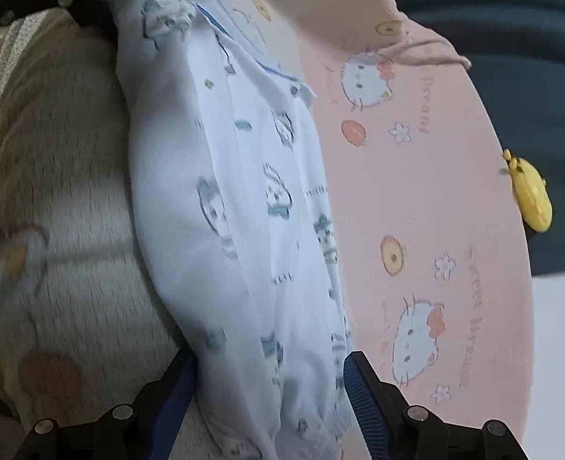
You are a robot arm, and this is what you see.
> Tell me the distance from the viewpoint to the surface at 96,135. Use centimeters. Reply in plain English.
The distance between the lens and the surface at 96,135 is 11.4cm.
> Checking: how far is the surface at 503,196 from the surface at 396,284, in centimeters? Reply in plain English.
The vector from the surface at 503,196 to the surface at 396,284 has a length of 37.9cm.
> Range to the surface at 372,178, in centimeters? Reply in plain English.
The z-distance from the camera to the surface at 372,178 is 55.3cm.
